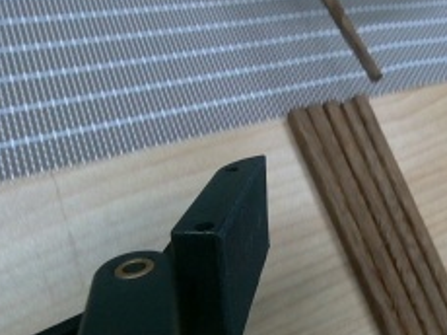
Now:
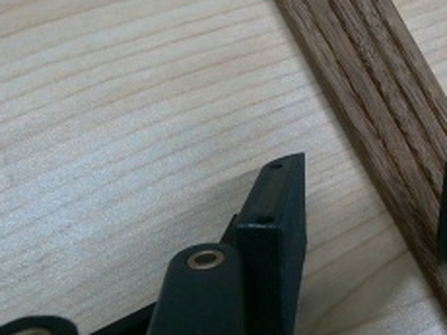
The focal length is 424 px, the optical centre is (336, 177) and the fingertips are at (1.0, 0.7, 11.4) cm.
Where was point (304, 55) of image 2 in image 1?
[335, 229]
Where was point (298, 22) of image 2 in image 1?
[334, 204]
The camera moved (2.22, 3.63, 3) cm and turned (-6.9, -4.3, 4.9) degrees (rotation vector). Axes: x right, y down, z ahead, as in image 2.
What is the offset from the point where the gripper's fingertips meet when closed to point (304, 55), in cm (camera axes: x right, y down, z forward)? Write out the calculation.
Match in image 1: (335, 229)
Lens distortion: small
Corrected for the turn = (335, 229) rotated by (6.9, 4.3, -4.9) degrees = (369, 176)
Disparity in y = 176 - 55 = 121 px
Pixels from centre = 176 - 177 = -1 px
Depth = (focal length * move down - pixels from centre * move ahead) / disparity = (424 * 3.63 - (-1) * 3) / 121 = (1539.12 - (-3)) / 121 = 1542.12 / 121 = 12.7 cm
Right of the camera = (x - centre x) * depth / focal length = (304 - 336) * 12.7 / 424 = -1.0 cm
Down from the camera = (y - centre y) * depth / focal length = (55 - 177) * 12.7 / 424 = -3.7 cm
From the fingertips = (right, down, depth) - fingertips = (-1.0, -3.7, 12.7) - (1.0, 0.7, 11.4) = (-2.0, -4.4, 1.3) cm
Between the fingers? no
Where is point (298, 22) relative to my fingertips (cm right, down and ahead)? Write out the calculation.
Match in image 1: (334, 204)
Lens distortion: small
Corrected for the turn = (334, 204) rotated by (6.9, 4.3, -4.9) degrees = (366, 152)
Disparity in y = 152 - 22 = 130 px
Pixels from centre = 152 - 177 = -25 px
Depth = (focal length * move down - pixels from centre * move ahead) / disparity = (424 * 3.63 - (-25) * 3) / 130 = (1539.12 - (-75)) / 130 = 1614.12 / 130 = 12.4 cm
Right of the camera = (x - centre x) * depth / focal length = (298 - 336) * 12.4 / 424 = -1.1 cm
Down from the camera = (y - centre y) * depth / focal length = (22 - 177) * 12.4 / 424 = -4.5 cm
From the fingertips = (right, down, depth) - fingertips = (-1.1, -4.5, 12.4) - (1.0, 0.7, 11.4) = (-2.1, -5.2, 1.0) cm
Between the fingers? no
